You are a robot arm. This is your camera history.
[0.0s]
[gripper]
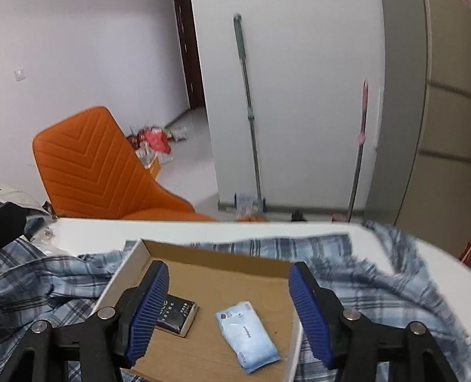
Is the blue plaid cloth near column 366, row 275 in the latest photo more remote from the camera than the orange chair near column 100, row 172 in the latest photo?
No.
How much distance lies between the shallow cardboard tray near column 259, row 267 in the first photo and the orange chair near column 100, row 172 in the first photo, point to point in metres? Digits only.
0.769
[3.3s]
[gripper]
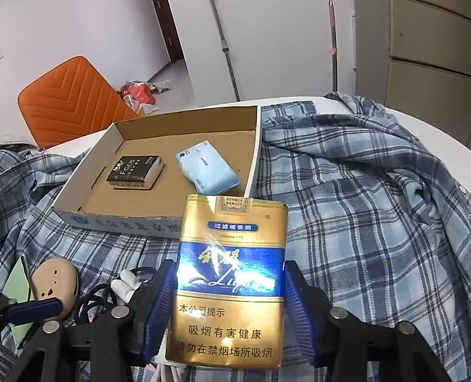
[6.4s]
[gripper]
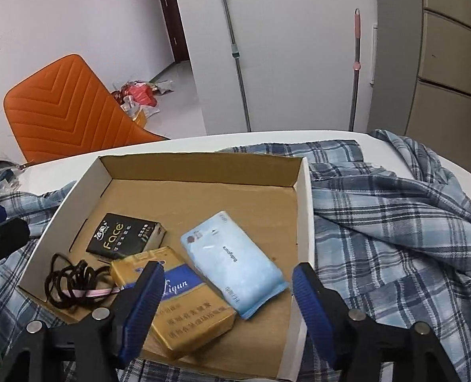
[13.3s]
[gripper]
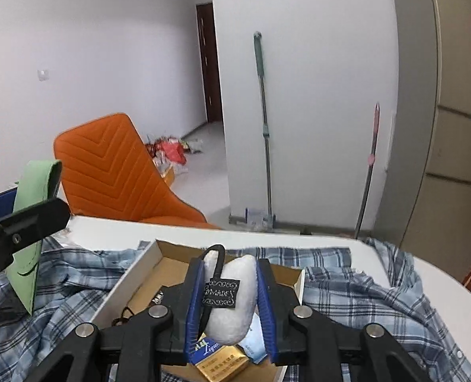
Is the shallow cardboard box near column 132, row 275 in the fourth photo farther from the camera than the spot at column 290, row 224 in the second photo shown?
Yes.
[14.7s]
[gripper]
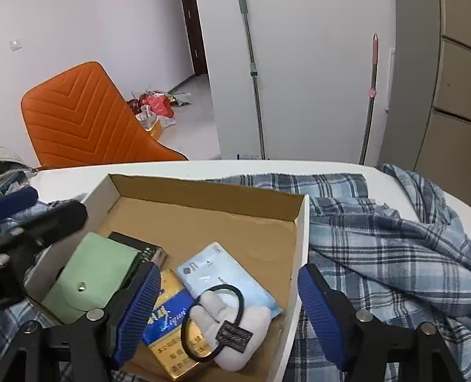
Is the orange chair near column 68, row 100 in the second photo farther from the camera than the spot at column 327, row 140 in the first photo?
No.
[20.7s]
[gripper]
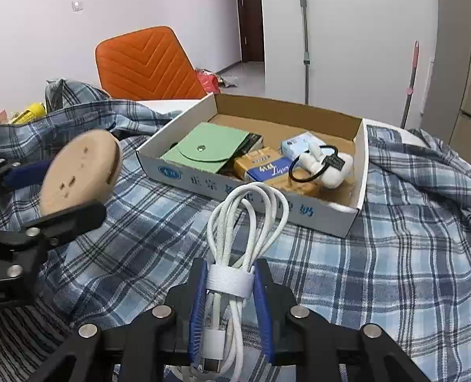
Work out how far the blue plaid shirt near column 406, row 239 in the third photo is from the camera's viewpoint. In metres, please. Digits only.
0.168
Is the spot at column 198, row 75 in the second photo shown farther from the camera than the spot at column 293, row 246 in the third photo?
Yes.
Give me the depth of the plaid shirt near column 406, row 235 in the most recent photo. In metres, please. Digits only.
0.193
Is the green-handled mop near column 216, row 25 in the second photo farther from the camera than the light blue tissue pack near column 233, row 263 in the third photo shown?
Yes.
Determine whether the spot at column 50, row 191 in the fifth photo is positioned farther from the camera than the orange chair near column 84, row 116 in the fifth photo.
No.
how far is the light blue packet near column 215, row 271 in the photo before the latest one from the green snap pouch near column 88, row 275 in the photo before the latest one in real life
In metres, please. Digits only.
0.118
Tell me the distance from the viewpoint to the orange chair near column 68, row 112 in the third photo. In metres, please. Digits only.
0.673
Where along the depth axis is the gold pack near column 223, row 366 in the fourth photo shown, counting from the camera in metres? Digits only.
0.218
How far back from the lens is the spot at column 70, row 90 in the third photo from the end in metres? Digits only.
1.520
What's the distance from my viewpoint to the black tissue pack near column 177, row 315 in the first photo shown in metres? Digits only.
0.259
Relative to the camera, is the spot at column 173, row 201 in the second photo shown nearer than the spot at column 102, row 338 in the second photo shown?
No.
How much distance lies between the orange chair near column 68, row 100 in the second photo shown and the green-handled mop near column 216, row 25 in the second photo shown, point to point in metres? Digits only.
0.825
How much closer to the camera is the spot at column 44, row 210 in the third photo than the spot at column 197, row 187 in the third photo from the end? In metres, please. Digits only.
2.014
